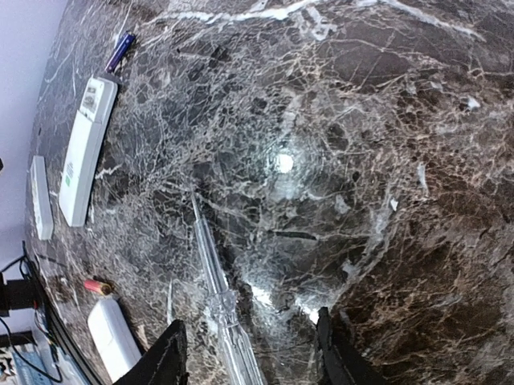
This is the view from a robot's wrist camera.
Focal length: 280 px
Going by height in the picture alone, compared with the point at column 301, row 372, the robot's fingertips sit higher.
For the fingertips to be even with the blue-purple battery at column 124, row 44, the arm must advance 16.6 centimetres.
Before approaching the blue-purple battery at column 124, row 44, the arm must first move 10.7 centimetres left and 11.7 centimetres up.
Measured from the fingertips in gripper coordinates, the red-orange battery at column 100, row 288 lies 12.0 centimetres left, 6.4 centimetres down and 7.6 centimetres forward.
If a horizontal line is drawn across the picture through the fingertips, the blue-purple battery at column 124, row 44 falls above it.
